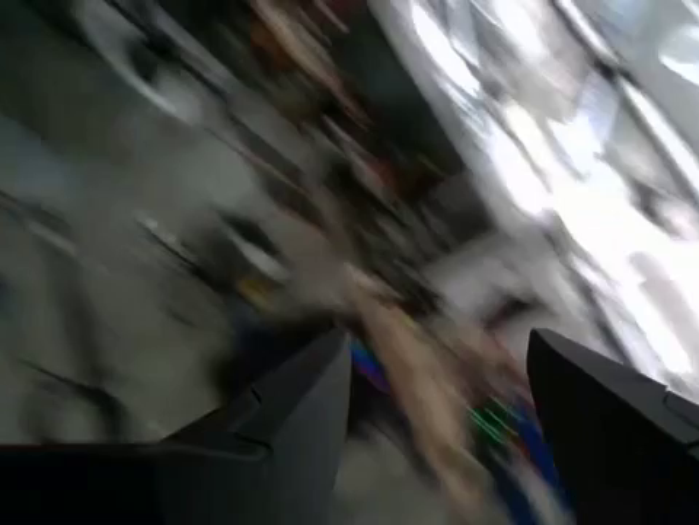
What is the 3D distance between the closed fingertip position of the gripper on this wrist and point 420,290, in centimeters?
256.2

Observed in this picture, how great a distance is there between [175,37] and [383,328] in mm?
2089

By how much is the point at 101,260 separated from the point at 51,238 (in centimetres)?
20.6

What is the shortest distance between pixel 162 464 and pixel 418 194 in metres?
2.543

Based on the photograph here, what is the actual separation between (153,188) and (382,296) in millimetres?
1333

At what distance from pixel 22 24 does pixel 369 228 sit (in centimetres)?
192.0

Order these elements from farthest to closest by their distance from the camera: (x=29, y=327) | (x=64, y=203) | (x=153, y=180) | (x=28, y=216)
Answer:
(x=153, y=180)
(x=64, y=203)
(x=28, y=216)
(x=29, y=327)

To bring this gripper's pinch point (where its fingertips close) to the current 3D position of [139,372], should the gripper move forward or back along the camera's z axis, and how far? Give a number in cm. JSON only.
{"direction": "forward", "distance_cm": 174.7}

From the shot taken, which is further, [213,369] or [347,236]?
[347,236]

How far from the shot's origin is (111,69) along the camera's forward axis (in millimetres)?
2870

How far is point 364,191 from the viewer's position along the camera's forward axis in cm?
267.4

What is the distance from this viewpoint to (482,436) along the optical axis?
8.087 ft

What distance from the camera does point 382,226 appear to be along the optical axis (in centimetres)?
272.0

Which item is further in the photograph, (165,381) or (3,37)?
(3,37)

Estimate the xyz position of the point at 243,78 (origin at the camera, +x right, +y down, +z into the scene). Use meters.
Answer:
(-0.634, -1.121, 2.950)

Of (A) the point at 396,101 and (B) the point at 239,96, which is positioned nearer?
(A) the point at 396,101

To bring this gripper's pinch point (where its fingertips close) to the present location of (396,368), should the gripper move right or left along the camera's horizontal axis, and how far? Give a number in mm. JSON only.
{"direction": "right", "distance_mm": 205}

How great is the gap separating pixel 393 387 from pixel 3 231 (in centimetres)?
174.8

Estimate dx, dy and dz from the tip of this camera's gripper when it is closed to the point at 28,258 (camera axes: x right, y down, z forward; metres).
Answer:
(-1.101, -0.031, 1.591)

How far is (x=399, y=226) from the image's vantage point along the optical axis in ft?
8.879

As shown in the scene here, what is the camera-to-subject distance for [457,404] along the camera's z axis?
8.312ft

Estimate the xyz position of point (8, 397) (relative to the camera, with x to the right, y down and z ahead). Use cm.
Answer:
(-94.5, 37.5, 140.1)

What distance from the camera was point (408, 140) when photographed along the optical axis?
8.315 ft

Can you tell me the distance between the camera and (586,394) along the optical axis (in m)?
0.075

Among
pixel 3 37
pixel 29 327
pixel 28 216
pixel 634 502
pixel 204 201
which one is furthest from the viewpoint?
pixel 204 201

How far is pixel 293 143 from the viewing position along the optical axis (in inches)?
152.81

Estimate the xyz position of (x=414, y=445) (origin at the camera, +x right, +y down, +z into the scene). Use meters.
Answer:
(0.338, 0.945, 2.422)
